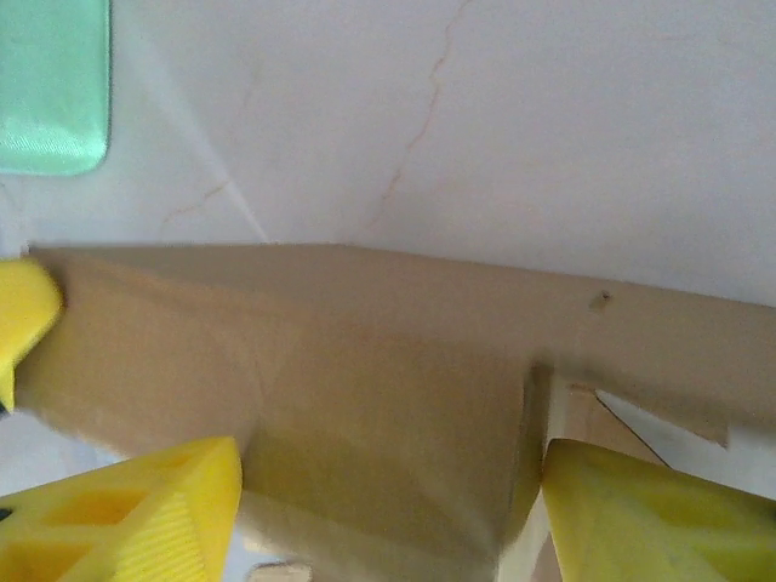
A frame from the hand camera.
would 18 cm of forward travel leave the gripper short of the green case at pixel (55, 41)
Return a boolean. True
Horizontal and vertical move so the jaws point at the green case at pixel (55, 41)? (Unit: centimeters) Slide 22.7 cm left and 7.9 cm up.
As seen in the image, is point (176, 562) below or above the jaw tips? In the image, point (176, 562) is below the jaw tips.
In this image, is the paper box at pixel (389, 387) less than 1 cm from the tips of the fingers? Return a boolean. False
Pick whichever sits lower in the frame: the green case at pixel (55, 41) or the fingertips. In the frame, the fingertips appear lower than the green case at pixel (55, 41).
